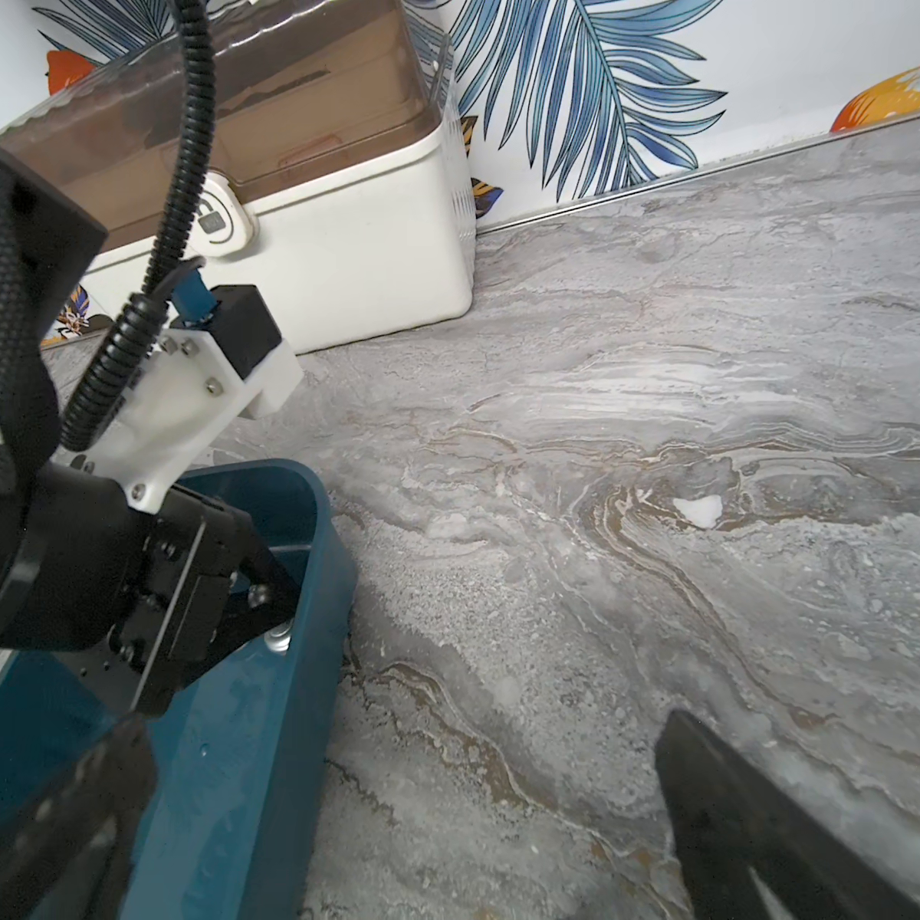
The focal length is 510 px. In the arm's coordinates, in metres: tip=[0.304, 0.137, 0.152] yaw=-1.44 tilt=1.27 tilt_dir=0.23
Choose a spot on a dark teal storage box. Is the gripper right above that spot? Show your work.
Dark teal storage box: pixel (241, 733)
Spot straight below the gripper: (535, 875)
Offset right in the picture ≈ -0.139 m
Offset up in the picture ≈ 0.059 m
Picture right, in the arm's axes = (cos(yaw), sin(yaw)) = (cos(-1.44), sin(-1.44)) = (0.130, -0.991)
Picture up, in the arm's axes = (-sin(yaw), cos(yaw)) = (0.991, 0.130)
Move = offset right × picture right + offset up × picture up = -0.139 × (0.130, -0.991) + 0.059 × (0.991, 0.130) = (0.040, 0.145) m
Goal = tip + move = (0.304, 0.137) + (0.040, 0.145) = (0.344, 0.282) m
Length of the move = √(0.040² + 0.145²) = 0.150 m
Lined up (within 0.02 m)? 0.150 ≥ 0.02, so no
